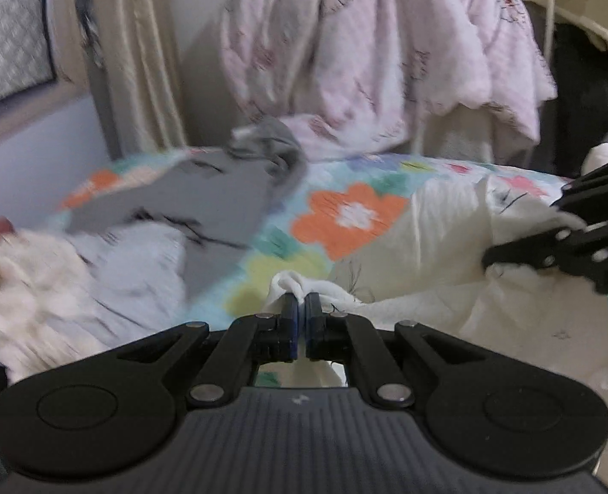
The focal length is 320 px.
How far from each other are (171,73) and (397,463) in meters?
1.221

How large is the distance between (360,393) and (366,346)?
0.022 meters

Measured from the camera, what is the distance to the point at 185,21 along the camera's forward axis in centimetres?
94.7

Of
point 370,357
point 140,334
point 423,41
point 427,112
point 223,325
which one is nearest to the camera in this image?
point 370,357

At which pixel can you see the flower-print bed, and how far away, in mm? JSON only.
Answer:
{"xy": [354, 214], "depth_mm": 470}

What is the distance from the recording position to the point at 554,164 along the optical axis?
0.778 metres

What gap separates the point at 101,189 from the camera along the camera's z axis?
549mm

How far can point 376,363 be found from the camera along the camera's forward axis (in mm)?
74

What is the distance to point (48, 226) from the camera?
0.439 m

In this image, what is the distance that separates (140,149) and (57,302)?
2.504 feet

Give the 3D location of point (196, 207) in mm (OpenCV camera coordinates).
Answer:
(-150, -54, 428)

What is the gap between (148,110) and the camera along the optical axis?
2.860 ft

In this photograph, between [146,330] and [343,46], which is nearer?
[146,330]

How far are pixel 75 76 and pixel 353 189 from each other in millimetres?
993

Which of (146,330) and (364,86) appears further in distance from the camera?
(364,86)

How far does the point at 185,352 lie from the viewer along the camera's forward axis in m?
0.078

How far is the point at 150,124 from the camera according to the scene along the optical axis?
0.899 metres

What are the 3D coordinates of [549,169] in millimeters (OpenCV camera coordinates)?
(816, -239, 805)
